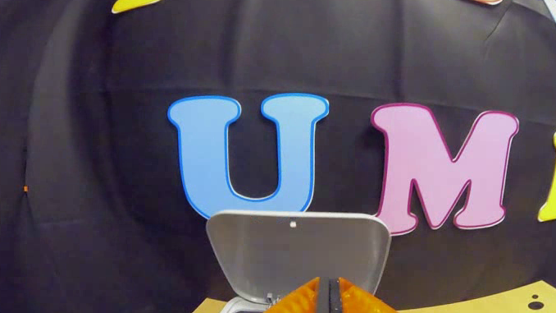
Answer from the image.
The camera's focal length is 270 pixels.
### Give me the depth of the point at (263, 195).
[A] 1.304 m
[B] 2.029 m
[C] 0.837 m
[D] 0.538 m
[D]

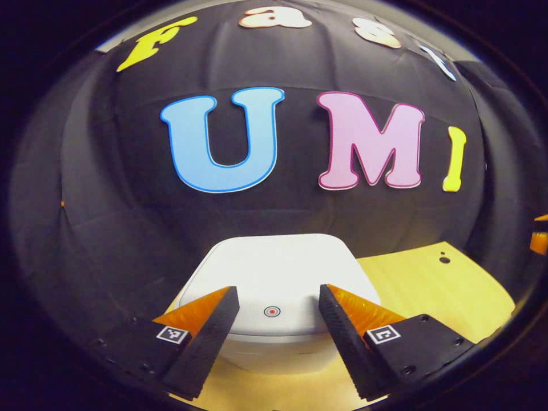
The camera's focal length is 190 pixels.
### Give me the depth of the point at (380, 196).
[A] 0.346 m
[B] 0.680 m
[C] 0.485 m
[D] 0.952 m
[C]

